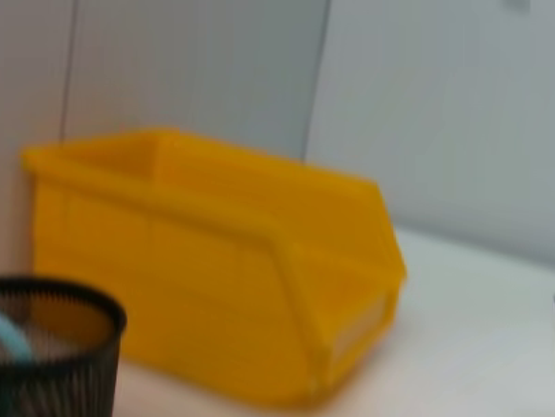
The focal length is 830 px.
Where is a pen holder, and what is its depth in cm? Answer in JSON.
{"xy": [13, 382], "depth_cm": 29.8}
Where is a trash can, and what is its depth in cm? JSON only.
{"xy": [219, 258], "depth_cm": 46.8}
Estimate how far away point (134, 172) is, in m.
0.598
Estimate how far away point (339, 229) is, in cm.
57.5
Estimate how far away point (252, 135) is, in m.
0.799
